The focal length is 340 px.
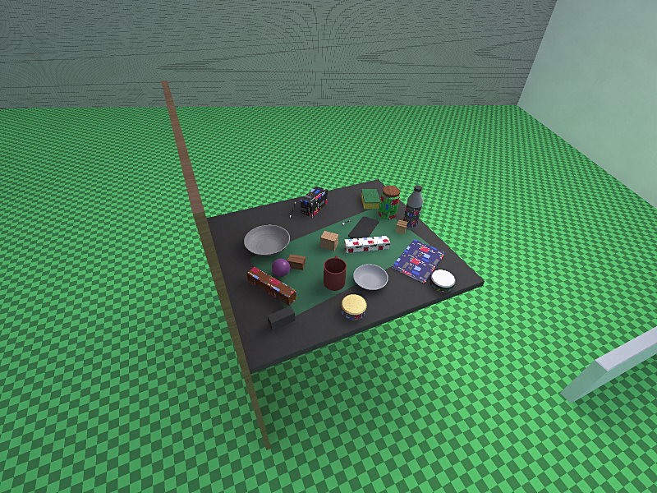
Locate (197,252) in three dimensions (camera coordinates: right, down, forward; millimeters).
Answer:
(-872, 41, 2241)

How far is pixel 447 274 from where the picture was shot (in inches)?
47.76

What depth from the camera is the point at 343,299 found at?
1.121m

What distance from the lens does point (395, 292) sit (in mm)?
1194

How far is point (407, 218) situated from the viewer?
1.424 meters

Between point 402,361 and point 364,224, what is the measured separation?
2.409ft

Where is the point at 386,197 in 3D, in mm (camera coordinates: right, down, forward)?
(247, -208, 1434)

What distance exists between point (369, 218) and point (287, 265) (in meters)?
0.475

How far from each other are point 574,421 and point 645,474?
0.264 m

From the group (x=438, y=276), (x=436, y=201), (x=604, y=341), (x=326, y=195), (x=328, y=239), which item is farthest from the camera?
(x=436, y=201)

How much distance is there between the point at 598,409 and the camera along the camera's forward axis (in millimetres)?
1522

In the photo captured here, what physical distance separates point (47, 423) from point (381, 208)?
67.20 inches

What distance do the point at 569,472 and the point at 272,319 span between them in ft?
4.419

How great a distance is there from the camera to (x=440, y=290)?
118.8 cm

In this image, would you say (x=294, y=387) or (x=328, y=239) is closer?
(x=328, y=239)

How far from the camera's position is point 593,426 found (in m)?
1.466

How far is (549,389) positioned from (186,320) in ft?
6.085

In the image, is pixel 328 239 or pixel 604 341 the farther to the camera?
pixel 604 341

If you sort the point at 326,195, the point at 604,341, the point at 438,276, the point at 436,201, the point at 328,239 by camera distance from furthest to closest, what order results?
the point at 436,201, the point at 604,341, the point at 326,195, the point at 328,239, the point at 438,276

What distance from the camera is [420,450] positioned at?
138.5 centimetres

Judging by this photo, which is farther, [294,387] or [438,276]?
[294,387]

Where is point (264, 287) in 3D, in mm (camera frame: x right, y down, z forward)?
(-221, 144, 1170)

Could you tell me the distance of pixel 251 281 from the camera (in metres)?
1.202
